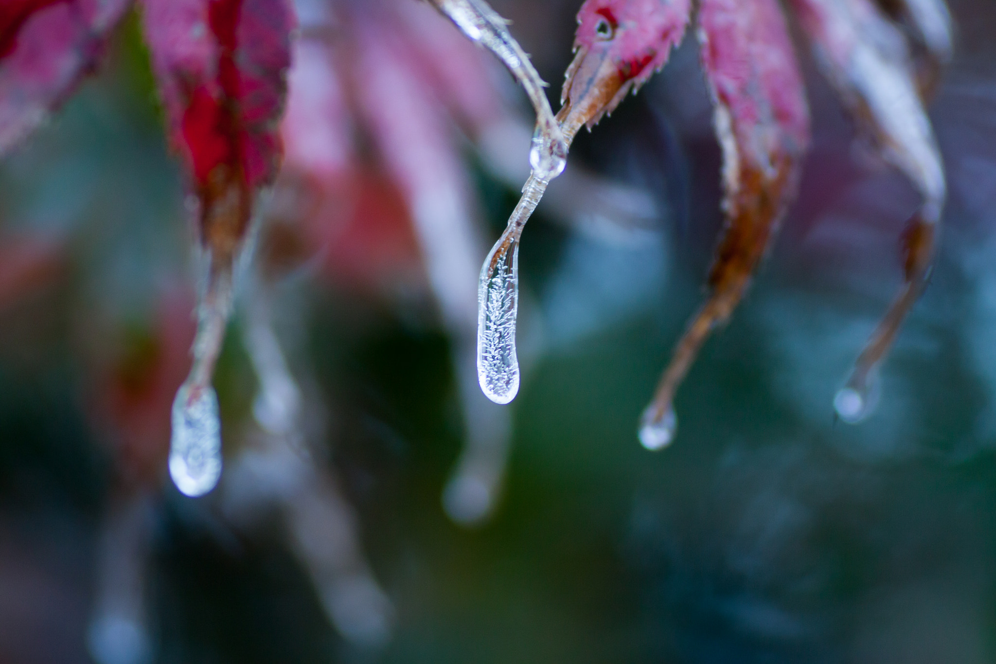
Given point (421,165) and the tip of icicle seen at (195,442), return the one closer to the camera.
The tip of icicle seen at (195,442) is closer.
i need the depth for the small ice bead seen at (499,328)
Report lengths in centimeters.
Estimated at 6.9 cm.
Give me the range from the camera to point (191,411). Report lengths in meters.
It's 0.075 m away.
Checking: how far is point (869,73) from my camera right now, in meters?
0.082 m from the camera.
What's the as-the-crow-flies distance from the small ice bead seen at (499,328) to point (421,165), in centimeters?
They're about 5.1 cm apart.
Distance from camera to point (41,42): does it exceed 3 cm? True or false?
True.
